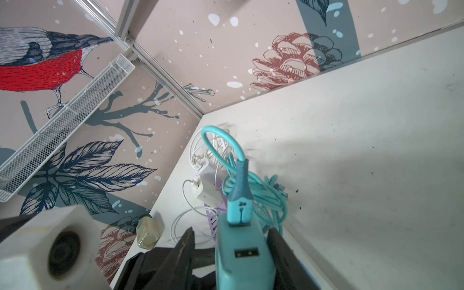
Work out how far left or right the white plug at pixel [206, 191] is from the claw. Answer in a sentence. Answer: The side offset from the fingertips to the white plug at pixel [206, 191] works out to 4.9 cm to the left.
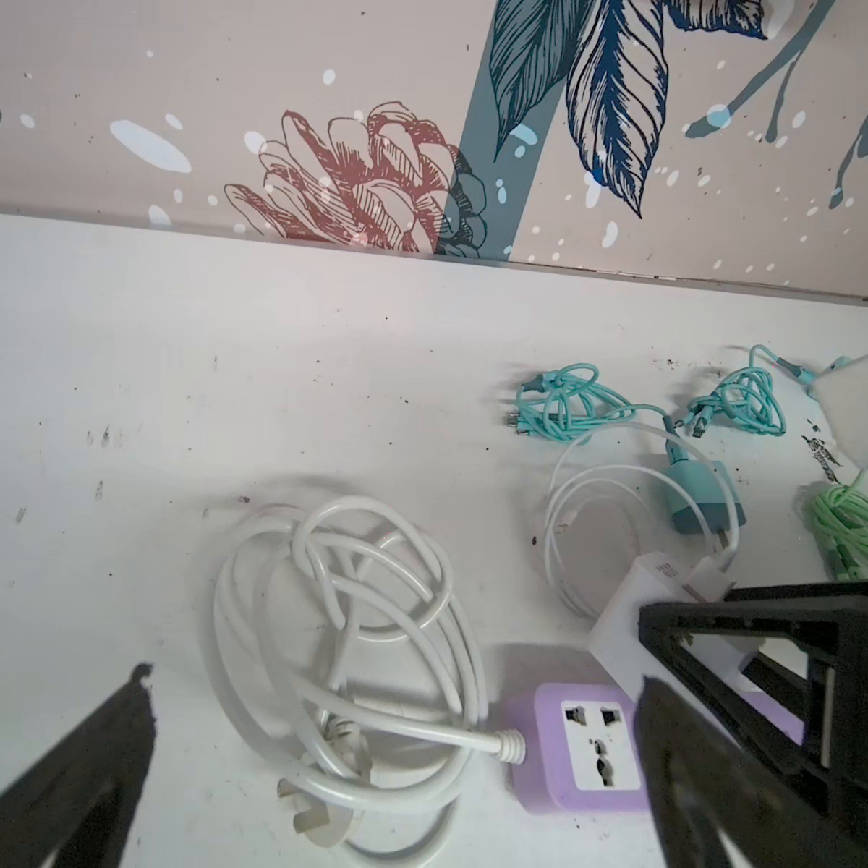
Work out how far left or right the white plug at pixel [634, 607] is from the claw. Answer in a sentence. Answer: The side offset from the fingertips to the white plug at pixel [634, 607] works out to 10.9 cm to the right.
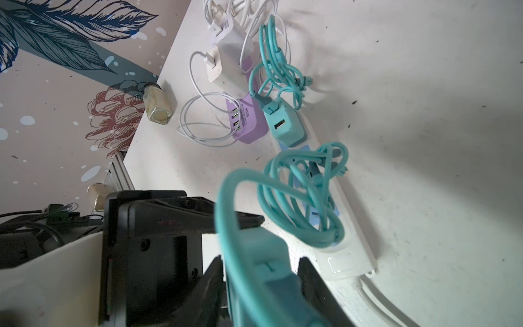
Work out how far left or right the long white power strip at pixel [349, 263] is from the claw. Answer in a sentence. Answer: The side offset from the fingertips to the long white power strip at pixel [349, 263] works out to 8.6 cm to the right.
